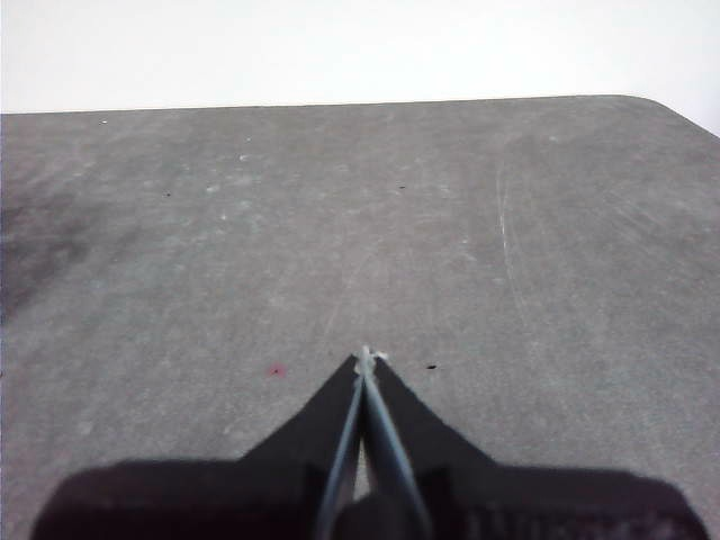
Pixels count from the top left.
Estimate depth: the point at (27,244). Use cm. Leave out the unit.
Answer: 41.4
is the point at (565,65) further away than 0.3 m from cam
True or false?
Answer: true
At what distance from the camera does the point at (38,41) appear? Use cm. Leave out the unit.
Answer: 66.4
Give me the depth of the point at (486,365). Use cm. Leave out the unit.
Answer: 29.5
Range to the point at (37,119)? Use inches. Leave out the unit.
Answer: 27.4
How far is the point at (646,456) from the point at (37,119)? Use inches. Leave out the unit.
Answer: 31.3
